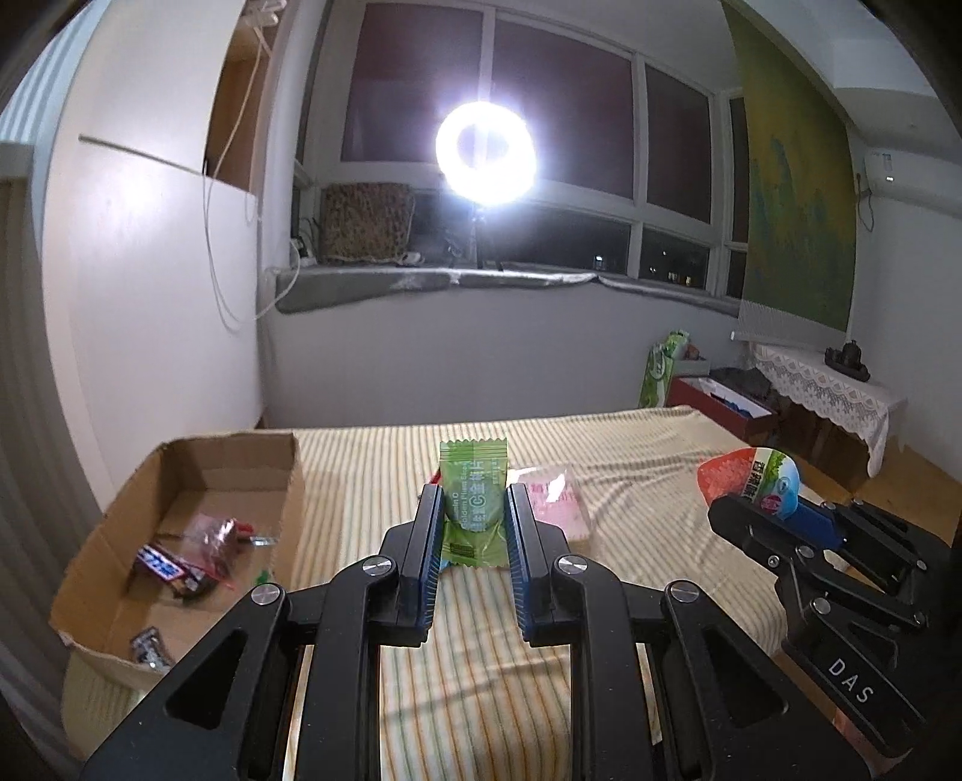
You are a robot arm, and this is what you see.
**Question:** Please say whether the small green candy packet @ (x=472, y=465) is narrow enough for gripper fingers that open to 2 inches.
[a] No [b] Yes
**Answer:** [b] Yes

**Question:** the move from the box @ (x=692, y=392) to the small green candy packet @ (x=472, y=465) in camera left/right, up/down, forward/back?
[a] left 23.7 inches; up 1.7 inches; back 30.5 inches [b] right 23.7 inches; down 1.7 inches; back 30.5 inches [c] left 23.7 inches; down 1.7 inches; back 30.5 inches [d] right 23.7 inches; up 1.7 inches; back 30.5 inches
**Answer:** [c] left 23.7 inches; down 1.7 inches; back 30.5 inches

